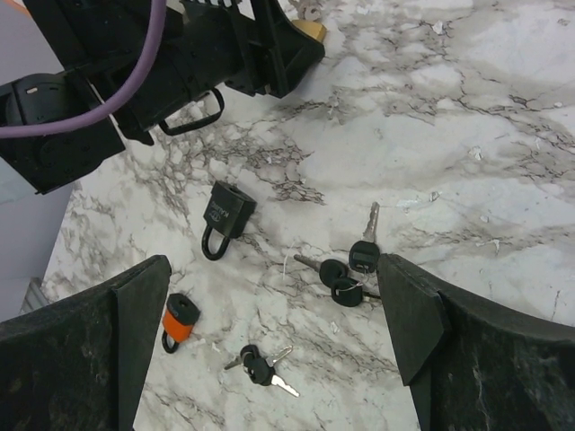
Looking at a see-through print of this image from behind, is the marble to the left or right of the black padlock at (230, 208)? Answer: left
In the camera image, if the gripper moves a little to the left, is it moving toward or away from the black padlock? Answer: toward
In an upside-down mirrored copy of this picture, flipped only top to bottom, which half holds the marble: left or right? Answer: right
